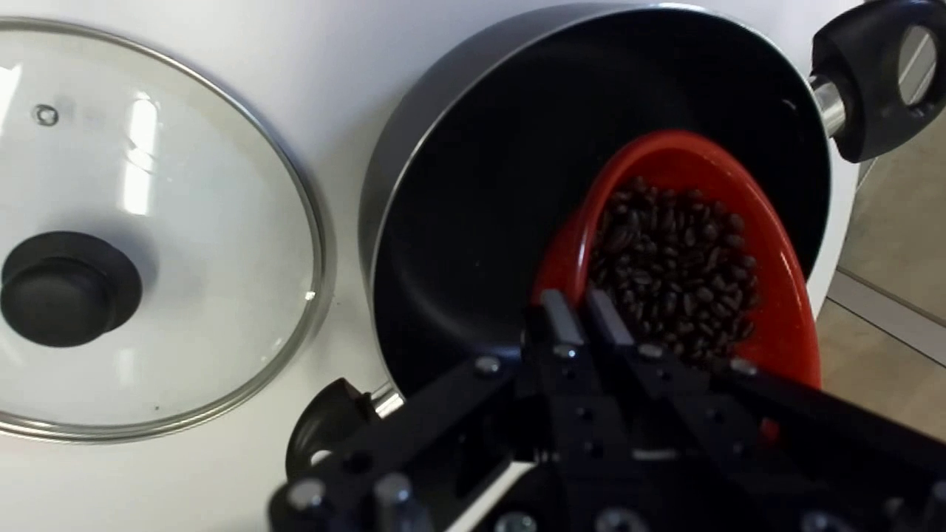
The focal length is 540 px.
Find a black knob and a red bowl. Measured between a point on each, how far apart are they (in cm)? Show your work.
Black knob: pixel (70, 294), depth ≈ 25.2 cm
Red bowl: pixel (681, 163), depth ≈ 21.0 cm
Difference in the image plane ≈ 27.3 cm
Depth difference = 25.2 - 21.0 = 4.2 cm
Total distance = sqrt(difference in the image plane^2 + depth difference^2) = sqrt(27.3^2 + 4.2^2) = 27.6 cm
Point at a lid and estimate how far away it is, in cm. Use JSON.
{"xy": [162, 244], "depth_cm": 30.6}
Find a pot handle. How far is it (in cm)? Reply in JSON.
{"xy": [855, 46], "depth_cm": 25.1}
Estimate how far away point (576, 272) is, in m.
0.165
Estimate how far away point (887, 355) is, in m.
1.644
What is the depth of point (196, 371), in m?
0.347
